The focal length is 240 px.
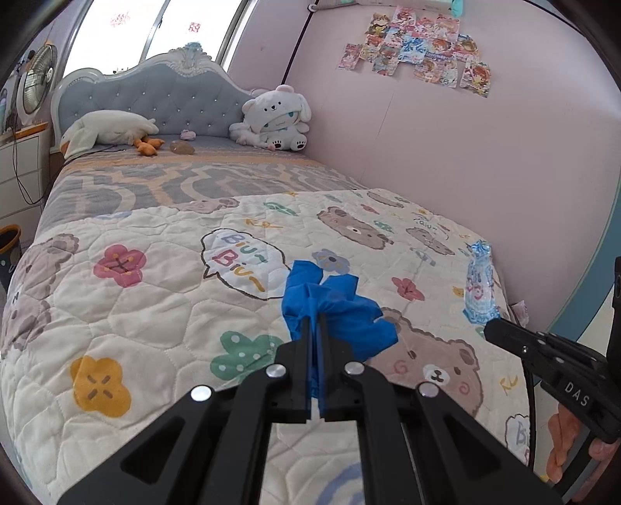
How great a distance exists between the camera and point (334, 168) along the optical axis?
185.0 centimetres

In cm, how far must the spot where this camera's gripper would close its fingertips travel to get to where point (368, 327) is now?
3.4

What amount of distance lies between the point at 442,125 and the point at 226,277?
164.8 centimetres

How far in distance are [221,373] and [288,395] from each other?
0.168 m

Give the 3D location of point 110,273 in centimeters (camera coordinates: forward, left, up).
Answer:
(23.4, 26.6, -1.2)

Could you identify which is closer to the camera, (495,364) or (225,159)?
(495,364)

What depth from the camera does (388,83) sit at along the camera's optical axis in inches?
52.77

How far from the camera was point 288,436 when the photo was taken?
0.567ft

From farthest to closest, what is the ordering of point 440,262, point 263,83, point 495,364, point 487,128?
point 263,83, point 487,128, point 440,262, point 495,364

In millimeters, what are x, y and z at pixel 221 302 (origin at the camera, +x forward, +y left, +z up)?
(288, 114, -48)

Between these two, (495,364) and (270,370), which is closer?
(270,370)

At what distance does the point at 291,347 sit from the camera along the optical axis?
0.320ft

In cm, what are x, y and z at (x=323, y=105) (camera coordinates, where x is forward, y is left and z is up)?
(174.1, -11.1, 138.4)

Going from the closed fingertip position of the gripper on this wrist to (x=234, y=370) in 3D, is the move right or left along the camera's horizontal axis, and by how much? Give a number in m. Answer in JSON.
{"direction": "left", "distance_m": 0.076}

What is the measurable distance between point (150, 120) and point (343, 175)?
55.64 inches

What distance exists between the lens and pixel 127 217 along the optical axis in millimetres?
348

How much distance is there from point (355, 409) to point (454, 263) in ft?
2.850

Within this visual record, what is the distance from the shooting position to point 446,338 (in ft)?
1.191

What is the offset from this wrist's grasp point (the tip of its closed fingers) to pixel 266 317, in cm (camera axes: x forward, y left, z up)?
(16.3, 5.6, -3.2)

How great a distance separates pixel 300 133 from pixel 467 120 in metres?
1.357

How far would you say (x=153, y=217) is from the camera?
38.6 centimetres

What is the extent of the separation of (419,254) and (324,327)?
681 millimetres

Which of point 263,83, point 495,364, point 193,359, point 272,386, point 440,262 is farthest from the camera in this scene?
point 263,83

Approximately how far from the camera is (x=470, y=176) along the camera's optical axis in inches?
47.88

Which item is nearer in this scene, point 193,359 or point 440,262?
point 193,359

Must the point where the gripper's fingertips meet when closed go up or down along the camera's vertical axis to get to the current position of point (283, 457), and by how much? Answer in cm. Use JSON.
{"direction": "down", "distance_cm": 12.8}

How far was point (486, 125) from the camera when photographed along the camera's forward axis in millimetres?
1025
